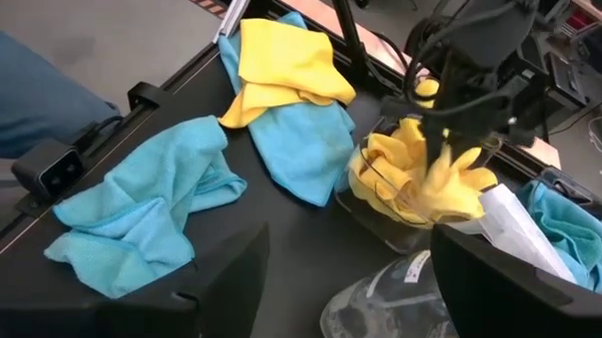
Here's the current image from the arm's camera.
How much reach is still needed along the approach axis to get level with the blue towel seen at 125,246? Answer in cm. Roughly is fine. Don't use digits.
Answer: Sixteen centimetres.
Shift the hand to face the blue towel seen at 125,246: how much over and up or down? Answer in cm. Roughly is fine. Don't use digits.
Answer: Nineteen centimetres left; eleven centimetres down.
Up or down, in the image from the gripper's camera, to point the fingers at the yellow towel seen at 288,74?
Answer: Up.
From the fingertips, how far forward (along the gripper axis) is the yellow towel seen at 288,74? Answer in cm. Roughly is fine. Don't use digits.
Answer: Forty-two centimetres.
